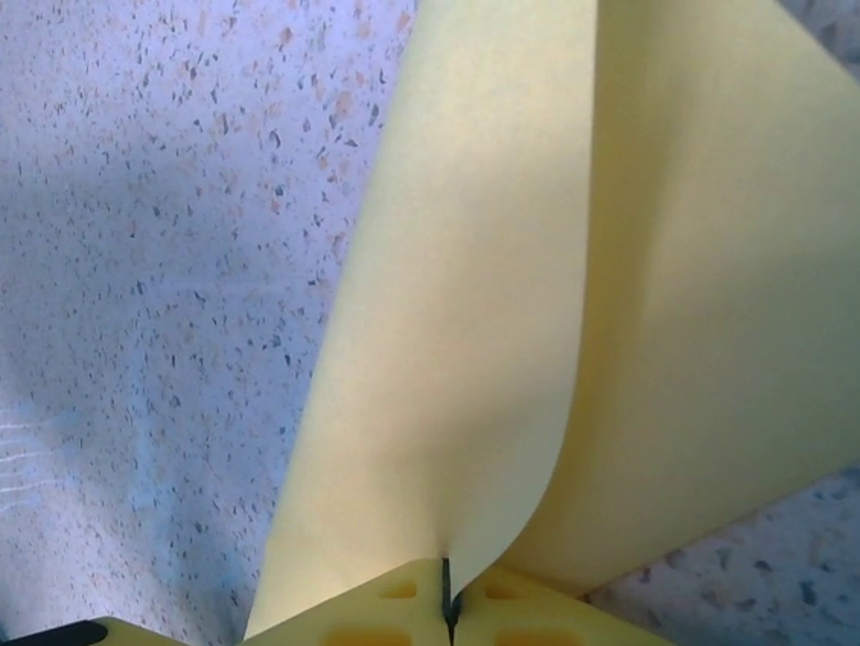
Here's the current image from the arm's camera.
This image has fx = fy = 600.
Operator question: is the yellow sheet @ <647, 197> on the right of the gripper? Yes.
